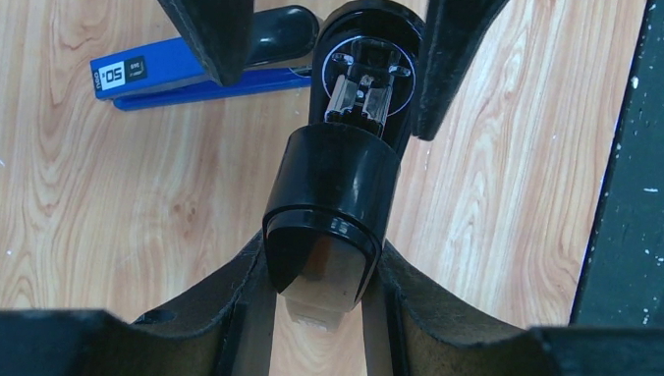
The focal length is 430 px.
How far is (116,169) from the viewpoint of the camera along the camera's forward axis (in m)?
0.289

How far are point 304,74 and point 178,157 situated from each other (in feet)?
0.339

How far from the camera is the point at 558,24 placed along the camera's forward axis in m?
0.275

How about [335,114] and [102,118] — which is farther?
[102,118]

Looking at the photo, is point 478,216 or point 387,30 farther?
point 478,216

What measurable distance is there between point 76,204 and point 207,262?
0.331 ft

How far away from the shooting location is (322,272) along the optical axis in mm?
95

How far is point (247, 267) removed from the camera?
0.326 ft

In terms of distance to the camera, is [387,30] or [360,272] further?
[387,30]

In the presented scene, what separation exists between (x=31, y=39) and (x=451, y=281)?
331 millimetres

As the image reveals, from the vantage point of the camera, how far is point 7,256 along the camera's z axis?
296mm

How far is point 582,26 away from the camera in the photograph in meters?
0.275

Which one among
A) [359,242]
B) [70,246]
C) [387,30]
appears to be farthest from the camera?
[70,246]

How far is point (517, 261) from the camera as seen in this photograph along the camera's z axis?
0.291m

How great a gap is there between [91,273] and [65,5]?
0.185 meters

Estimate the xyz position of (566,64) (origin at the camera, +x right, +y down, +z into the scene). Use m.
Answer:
(0.153, -0.081, 0.278)

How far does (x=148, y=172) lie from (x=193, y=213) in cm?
4.1

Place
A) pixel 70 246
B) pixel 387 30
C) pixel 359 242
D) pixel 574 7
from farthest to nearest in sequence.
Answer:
pixel 70 246 > pixel 574 7 > pixel 387 30 > pixel 359 242

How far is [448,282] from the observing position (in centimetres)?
29.3

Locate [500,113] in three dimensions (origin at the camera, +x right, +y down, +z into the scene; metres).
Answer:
(0.111, -0.049, 0.281)

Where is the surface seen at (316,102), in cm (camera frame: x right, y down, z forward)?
(-0.5, -2.5, 12.7)

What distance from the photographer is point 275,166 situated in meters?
0.287

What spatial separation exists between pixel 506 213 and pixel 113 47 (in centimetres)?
28.8
